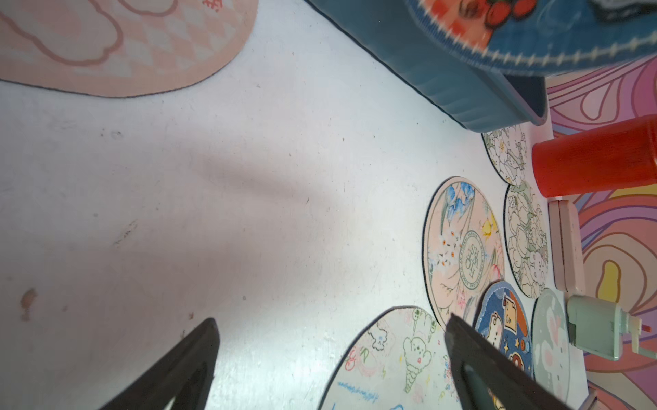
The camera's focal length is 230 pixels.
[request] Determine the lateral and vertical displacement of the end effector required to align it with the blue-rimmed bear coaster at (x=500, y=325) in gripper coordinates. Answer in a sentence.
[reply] The alignment correction needed for the blue-rimmed bear coaster at (x=500, y=325) in the gripper frame is 21.1 centimetres right and 16.7 centimetres down.
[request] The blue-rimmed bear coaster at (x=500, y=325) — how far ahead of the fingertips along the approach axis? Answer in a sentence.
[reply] Moving straight along its axis, the tool tip reaches the level of the blue-rimmed bear coaster at (x=500, y=325) after 12.4 centimetres.
